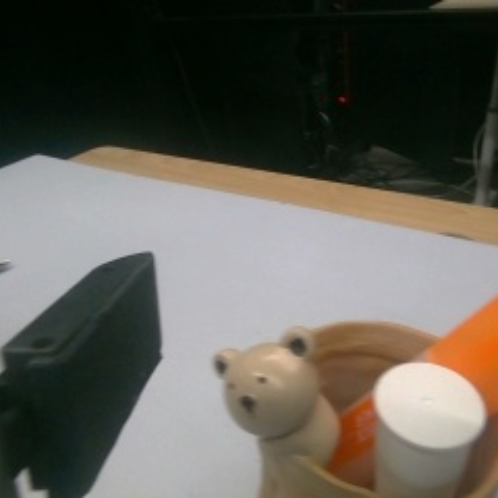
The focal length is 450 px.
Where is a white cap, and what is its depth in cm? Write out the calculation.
Location: (426, 413)
Edges: (376, 430), (482, 430)
Apparent size = 482 - 376 = 106 px
Actual size ≈ 2.5 cm
Distance from the camera = focal length * actual size / apparent size = 450 * 2.5 / 106 = 10.6 cm
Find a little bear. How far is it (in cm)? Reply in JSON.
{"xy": [266, 399], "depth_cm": 11.8}
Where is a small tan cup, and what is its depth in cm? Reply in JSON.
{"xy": [345, 360], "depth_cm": 17.5}
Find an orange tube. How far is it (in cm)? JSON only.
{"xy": [469, 347], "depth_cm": 12.4}
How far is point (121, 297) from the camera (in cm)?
7.6
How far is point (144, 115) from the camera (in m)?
1.341
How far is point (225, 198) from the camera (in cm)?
45.0
